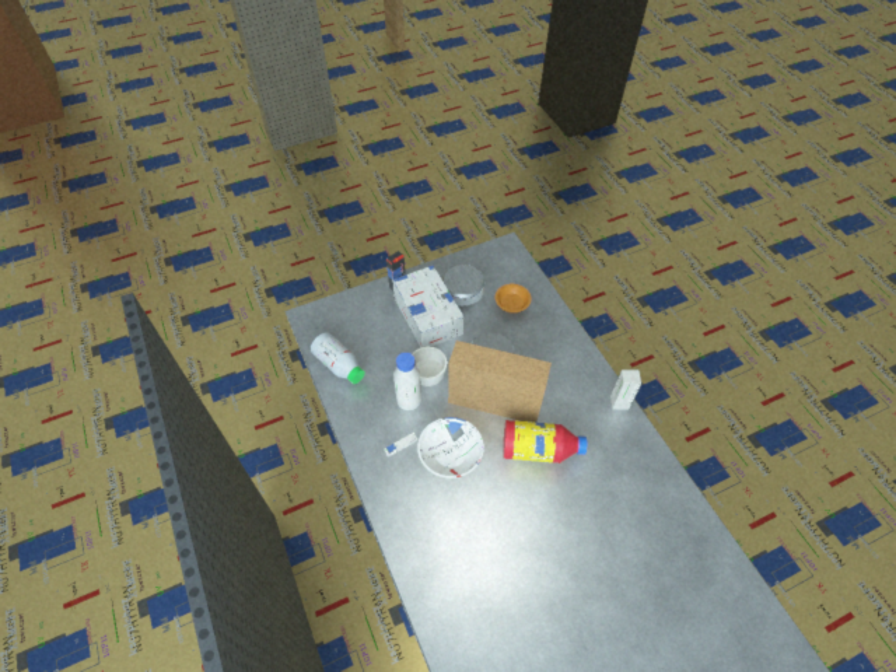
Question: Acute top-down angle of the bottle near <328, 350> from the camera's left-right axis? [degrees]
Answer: 44 deg.

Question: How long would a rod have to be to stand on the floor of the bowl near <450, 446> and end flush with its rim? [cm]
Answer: 2 cm.

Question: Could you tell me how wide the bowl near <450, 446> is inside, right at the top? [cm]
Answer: 10 cm.

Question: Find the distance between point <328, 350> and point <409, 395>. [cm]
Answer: 18 cm.

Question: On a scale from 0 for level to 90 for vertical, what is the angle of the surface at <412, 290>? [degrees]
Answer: 0 deg.

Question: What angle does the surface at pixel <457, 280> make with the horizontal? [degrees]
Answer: 0 deg.

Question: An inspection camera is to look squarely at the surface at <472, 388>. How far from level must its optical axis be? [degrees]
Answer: 0 deg.

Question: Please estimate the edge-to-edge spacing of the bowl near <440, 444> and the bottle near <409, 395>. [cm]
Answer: 5 cm.

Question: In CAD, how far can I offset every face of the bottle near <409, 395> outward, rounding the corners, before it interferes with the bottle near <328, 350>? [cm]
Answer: 7 cm.

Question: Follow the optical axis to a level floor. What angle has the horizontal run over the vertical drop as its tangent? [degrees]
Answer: 35 deg.

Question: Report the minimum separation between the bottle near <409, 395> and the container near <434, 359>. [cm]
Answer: 1 cm.

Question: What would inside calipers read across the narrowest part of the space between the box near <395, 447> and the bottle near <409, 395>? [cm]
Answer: 5 cm.

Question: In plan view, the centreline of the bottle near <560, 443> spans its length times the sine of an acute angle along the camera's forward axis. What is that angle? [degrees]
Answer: 5 deg.

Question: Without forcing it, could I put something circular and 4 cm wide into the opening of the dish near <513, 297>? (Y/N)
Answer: Y.

